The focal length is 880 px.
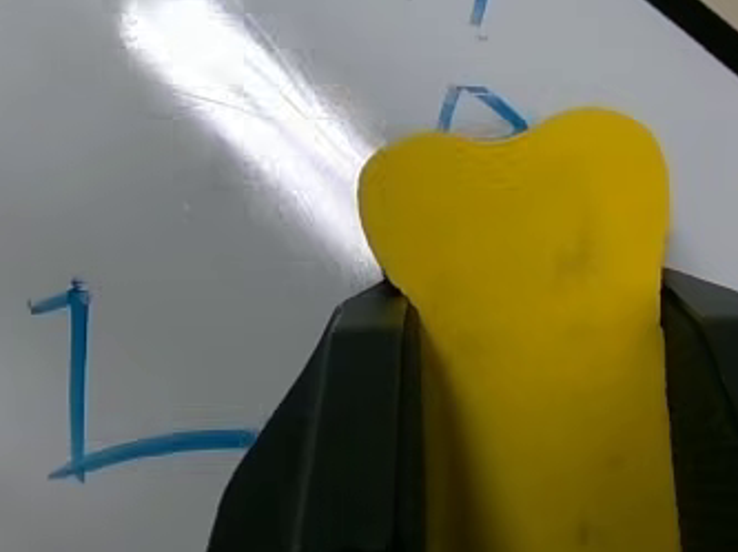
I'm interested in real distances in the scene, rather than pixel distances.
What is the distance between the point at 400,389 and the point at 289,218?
5.0 cm

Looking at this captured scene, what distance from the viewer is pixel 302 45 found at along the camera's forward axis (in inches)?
4.91

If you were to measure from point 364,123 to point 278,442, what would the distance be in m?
0.06

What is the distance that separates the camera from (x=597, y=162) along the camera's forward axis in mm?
91

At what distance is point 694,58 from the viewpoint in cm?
11.7

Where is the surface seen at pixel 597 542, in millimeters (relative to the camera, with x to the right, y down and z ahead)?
(23, 26, 86)

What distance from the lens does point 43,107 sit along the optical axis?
12.7 centimetres

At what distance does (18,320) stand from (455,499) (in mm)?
68

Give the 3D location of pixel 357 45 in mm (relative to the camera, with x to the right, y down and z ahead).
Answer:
(-1, -33, 124)

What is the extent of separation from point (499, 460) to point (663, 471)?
0.054 feet

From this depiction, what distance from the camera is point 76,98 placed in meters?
0.13

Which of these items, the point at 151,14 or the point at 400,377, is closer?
the point at 400,377

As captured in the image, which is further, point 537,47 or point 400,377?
point 537,47

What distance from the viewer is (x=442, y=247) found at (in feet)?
0.30

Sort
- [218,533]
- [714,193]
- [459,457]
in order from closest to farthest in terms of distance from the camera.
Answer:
[218,533] < [459,457] < [714,193]

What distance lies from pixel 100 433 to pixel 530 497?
0.06m

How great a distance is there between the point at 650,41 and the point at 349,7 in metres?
0.04

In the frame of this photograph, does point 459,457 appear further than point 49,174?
No

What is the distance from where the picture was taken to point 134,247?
12.3 cm

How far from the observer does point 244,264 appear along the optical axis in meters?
0.12

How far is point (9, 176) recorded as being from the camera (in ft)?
0.41

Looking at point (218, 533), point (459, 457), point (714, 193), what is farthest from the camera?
point (714, 193)

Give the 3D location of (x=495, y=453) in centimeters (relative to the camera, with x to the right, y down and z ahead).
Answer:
(1.3, 1.8, 8.8)
